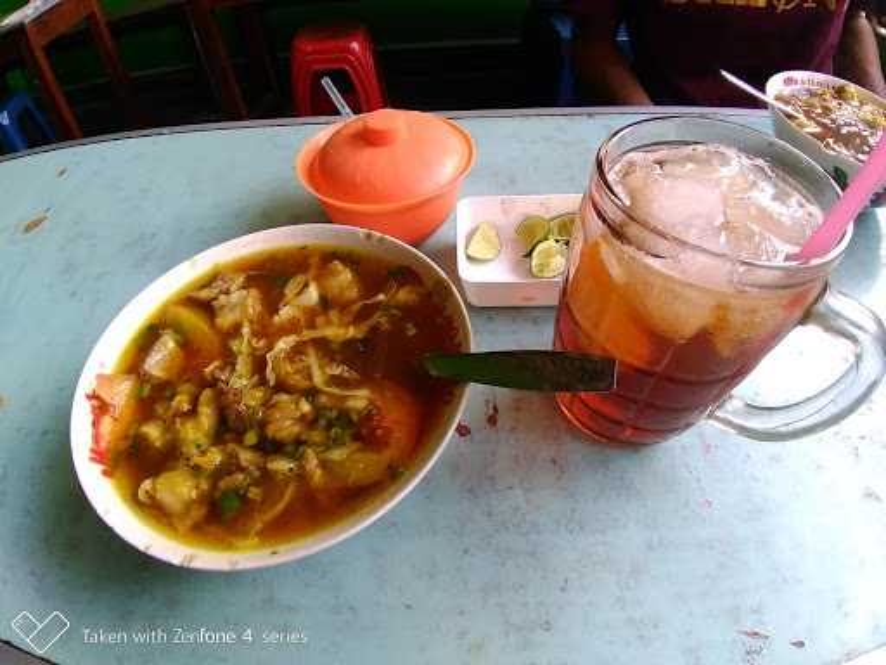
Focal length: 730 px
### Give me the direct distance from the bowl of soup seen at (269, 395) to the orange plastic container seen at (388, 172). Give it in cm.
13.4

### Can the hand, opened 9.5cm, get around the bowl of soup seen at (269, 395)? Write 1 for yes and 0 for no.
0

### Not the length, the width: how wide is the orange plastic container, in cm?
9.2

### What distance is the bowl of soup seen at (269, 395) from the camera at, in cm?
32.7

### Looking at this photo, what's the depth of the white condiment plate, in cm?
38.1

